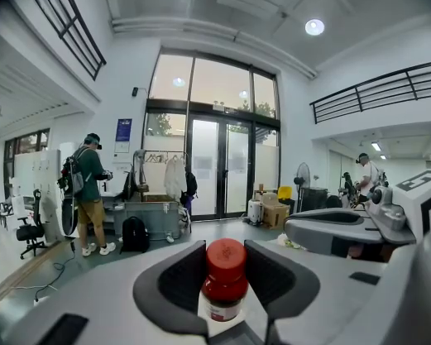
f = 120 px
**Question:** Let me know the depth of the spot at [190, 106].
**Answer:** 2.7m

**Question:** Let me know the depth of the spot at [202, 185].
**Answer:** 2.9m

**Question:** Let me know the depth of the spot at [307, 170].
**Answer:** 3.0m

